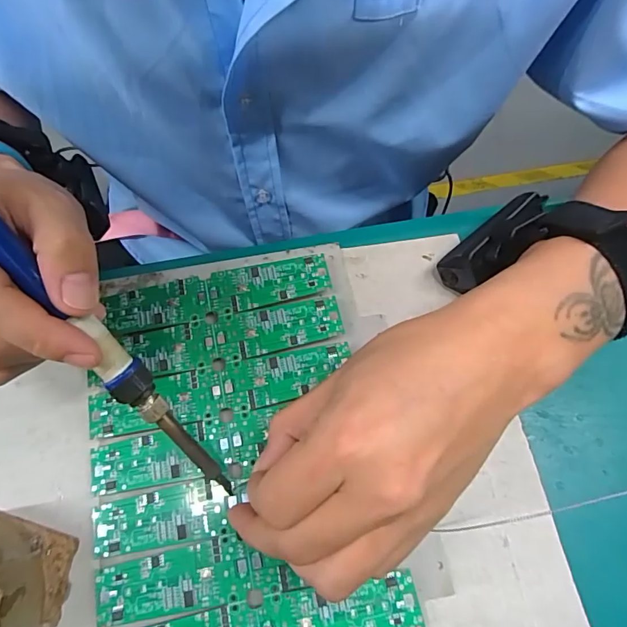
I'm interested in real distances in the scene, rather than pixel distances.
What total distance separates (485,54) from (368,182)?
4.97 inches

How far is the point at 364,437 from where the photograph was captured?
0.541ft

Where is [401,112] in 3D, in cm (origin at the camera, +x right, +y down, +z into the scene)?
(5.4, -12.8, 28.6)

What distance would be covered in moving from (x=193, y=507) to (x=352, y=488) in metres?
0.104

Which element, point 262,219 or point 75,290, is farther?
point 262,219

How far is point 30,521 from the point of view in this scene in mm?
226

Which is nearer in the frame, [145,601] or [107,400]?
[145,601]

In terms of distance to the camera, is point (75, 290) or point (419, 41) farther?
point (419, 41)

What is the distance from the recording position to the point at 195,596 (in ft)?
0.693

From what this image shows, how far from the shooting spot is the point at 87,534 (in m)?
0.226

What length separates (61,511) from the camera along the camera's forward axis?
23.0cm

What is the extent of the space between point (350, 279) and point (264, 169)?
12.1cm

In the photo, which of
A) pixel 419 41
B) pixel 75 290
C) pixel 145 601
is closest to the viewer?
pixel 75 290

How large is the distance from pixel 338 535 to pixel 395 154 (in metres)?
0.254

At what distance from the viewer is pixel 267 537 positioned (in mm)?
184

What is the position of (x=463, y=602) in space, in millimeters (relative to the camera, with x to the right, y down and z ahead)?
(72, 140, 224)

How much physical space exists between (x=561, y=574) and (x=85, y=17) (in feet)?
1.220

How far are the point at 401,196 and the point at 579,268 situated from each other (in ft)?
0.676

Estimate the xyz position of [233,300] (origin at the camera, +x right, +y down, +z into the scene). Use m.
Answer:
(-0.049, -0.008, 0.267)

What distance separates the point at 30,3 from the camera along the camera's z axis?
0.223 meters

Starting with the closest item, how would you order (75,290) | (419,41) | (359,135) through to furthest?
(75,290), (419,41), (359,135)

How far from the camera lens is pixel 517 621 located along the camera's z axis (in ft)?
0.725

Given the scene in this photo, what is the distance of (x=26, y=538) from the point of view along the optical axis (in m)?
0.219
